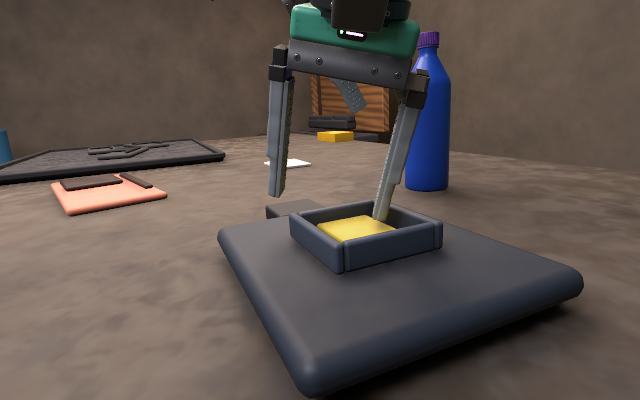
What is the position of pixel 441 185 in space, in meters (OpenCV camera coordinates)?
(0.192, -0.023, 0.581)

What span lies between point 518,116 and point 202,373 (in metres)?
1.94

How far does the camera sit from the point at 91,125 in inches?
106.20

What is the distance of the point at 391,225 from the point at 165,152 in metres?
1.17

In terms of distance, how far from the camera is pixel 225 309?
27.1 cm

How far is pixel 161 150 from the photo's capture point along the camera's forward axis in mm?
1386

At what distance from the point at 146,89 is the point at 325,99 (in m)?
1.37

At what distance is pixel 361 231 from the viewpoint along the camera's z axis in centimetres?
29.9

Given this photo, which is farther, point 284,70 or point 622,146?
point 622,146

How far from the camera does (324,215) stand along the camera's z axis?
32.6cm

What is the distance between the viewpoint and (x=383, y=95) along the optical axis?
2.23 meters

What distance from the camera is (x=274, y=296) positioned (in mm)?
223

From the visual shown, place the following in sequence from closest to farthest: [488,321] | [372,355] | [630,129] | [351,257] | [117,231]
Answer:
[372,355]
[488,321]
[351,257]
[117,231]
[630,129]

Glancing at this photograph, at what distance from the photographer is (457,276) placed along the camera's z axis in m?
0.23

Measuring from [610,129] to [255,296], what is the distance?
5.602ft

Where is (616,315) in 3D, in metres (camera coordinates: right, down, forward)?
(0.191, 0.074, 0.236)

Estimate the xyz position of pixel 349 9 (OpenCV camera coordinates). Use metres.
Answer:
(0.013, -0.083, 0.159)

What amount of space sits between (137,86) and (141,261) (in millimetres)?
2831

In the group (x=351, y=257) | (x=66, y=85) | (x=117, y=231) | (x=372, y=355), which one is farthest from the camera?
(x=66, y=85)

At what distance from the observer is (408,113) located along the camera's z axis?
256 millimetres

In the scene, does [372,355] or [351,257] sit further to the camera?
[351,257]

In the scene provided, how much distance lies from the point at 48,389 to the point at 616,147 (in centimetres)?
180.5

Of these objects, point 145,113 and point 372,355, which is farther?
point 145,113
